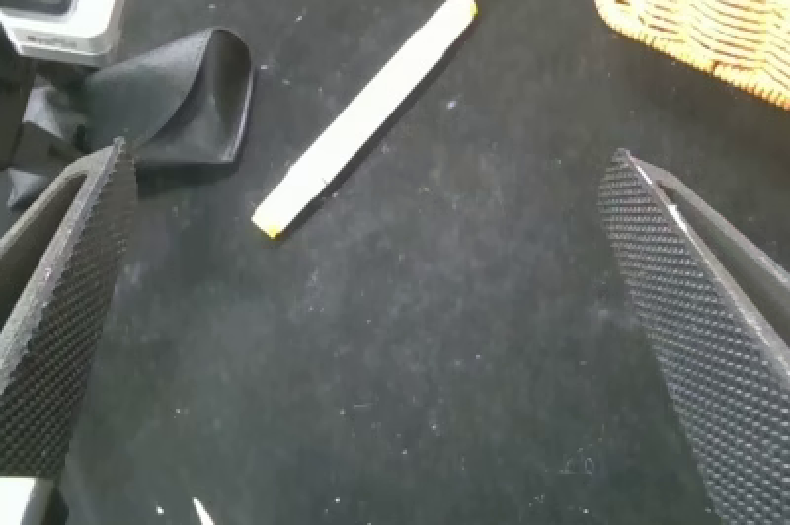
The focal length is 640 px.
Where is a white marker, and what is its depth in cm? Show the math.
Location: (309, 176)
Edges: (262, 227), (470, 0)
Span in pixels = √((470 - 262)² + (227 - 0)²) = 308 px
Actual span ≈ 15.2 cm
Distance from the camera = focal length · actual span / span in pixels = 640 · 15.2 / 308 = 31.6 cm
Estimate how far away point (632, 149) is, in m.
0.256
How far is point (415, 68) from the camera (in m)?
0.314
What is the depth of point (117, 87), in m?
0.357
